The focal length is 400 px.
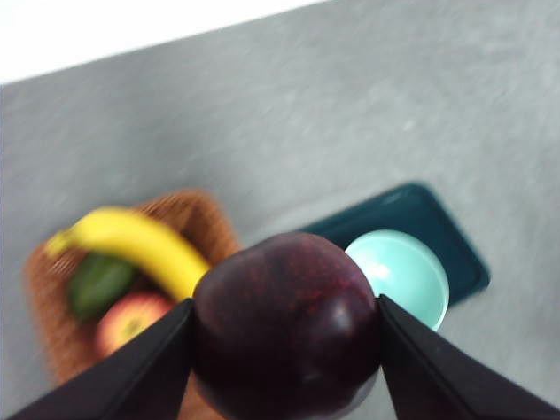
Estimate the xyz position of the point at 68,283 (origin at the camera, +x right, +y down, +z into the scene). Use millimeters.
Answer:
(-207, 73, 401)

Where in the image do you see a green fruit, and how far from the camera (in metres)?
(99,283), 0.390 metres

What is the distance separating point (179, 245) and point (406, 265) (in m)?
0.26

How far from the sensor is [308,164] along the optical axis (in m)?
0.55

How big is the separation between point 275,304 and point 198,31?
62.2cm

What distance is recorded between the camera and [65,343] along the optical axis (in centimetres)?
37.5

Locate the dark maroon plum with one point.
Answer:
[287, 325]

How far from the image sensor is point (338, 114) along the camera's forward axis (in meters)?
0.59

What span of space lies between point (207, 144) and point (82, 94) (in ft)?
0.62

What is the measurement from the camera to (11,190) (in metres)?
0.49

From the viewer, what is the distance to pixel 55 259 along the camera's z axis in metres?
0.41

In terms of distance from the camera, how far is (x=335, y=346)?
0.09 m

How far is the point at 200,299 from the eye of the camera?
109mm

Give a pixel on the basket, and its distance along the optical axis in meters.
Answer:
[50, 327], 0.376 meters

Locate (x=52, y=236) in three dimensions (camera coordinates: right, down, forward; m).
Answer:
(-0.263, 0.030, 0.473)

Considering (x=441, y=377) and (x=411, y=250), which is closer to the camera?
(x=441, y=377)

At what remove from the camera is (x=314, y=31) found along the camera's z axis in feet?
2.16

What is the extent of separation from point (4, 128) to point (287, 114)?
0.37 metres

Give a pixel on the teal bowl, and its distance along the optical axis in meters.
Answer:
[400,276], 0.473 meters

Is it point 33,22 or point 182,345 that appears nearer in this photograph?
point 182,345

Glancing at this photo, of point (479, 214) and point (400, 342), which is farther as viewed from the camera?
point (479, 214)
